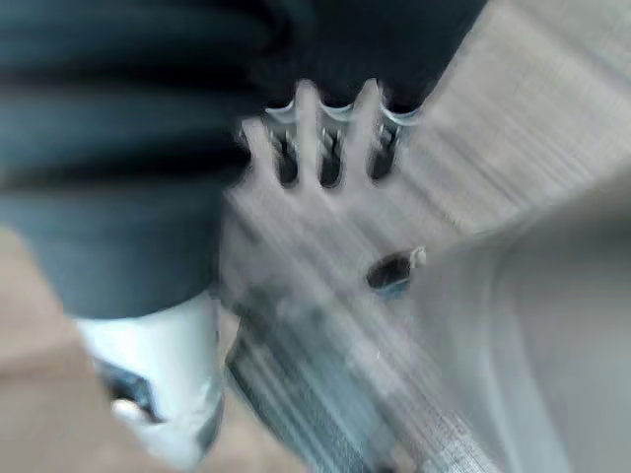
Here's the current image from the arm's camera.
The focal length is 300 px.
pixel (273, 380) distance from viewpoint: 63 centimetres
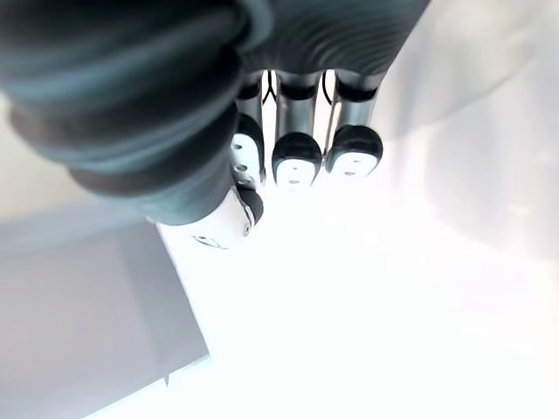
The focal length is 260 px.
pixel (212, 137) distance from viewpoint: 6 centimetres
